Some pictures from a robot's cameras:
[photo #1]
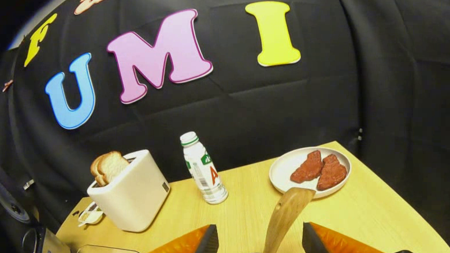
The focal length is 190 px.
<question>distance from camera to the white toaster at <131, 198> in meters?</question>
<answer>Approximately 0.381 m.</answer>
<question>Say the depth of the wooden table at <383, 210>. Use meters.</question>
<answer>I'd say 0.212 m.</answer>
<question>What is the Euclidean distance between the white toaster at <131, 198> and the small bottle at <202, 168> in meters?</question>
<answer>Roughly 0.204 m.</answer>
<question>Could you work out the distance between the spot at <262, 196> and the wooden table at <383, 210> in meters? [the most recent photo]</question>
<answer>Roughly 0.276 m in a straight line.</answer>
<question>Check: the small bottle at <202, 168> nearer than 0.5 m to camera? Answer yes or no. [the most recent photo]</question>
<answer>yes</answer>
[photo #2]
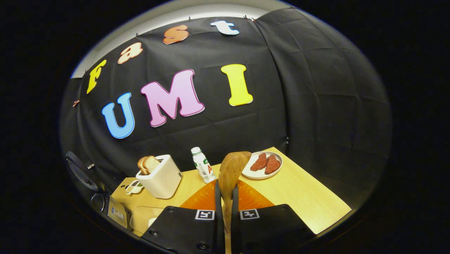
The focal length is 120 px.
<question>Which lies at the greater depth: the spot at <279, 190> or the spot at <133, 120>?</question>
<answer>The spot at <133, 120> lies farther out.</answer>
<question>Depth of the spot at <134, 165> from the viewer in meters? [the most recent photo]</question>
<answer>I'd estimate 0.608 m.</answer>
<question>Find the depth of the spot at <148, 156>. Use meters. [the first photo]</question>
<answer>Looks like 0.511 m.</answer>
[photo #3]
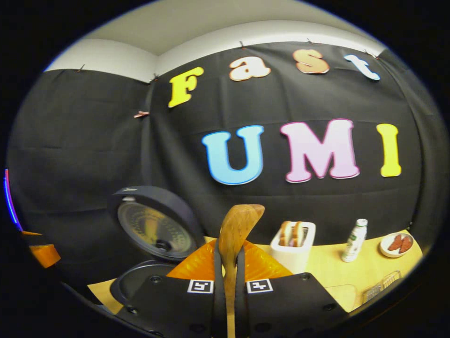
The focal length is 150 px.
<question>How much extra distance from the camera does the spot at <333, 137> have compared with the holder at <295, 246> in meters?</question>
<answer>The spot at <333, 137> is farther by 0.210 m.</answer>
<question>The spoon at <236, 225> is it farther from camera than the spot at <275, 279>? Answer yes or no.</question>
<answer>yes</answer>
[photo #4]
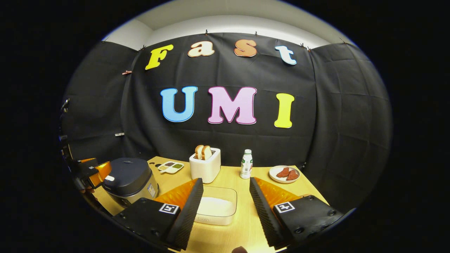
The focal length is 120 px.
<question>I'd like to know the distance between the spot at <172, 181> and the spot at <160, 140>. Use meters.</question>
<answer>Best guess: 0.446 m.</answer>
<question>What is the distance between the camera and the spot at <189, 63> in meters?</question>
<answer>0.765 m or so.</answer>
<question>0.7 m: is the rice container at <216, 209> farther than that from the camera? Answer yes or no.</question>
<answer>no</answer>
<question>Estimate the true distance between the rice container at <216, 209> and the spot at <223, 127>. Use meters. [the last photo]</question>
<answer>Close to 0.639 m.</answer>
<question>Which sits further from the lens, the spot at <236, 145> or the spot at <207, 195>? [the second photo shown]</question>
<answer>I'd go with the spot at <236, 145>.</answer>
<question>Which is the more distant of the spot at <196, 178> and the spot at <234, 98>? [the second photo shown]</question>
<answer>I'd go with the spot at <234, 98>.</answer>
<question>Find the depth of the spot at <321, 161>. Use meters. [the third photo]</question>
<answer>The depth is 0.592 m.</answer>
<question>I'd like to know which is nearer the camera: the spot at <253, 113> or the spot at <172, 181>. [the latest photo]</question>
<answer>the spot at <172, 181></answer>
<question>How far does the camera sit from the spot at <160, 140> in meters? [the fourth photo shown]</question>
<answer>Roughly 0.819 m from the viewpoint.</answer>
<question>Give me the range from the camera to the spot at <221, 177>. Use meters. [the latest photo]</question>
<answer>About 0.628 m from the camera.</answer>
